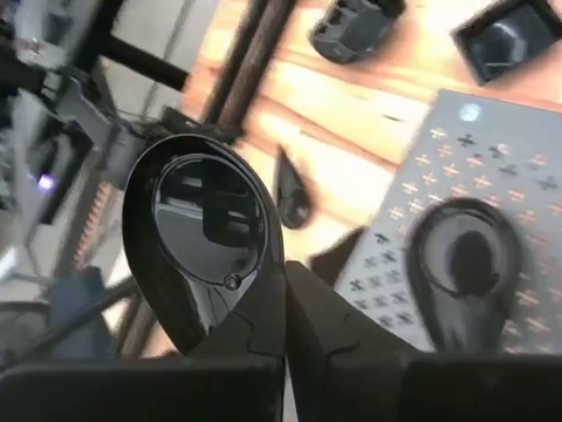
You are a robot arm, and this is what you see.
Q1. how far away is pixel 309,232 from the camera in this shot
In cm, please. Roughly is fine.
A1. 42

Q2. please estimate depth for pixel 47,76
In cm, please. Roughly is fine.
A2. 62

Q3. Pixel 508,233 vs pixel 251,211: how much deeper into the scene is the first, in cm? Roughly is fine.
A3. 7

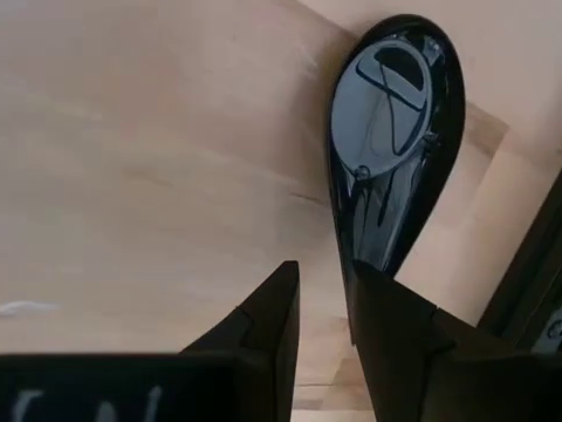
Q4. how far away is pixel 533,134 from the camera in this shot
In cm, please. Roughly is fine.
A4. 15

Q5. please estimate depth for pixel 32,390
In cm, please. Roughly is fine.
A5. 3

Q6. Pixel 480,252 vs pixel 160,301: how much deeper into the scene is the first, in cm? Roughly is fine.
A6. 4

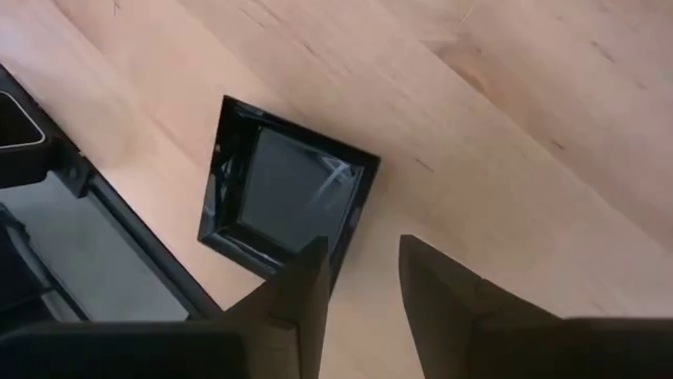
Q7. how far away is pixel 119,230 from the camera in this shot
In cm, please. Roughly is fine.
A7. 19

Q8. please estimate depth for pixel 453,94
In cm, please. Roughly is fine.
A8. 11

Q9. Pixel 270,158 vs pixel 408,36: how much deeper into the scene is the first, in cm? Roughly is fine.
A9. 3

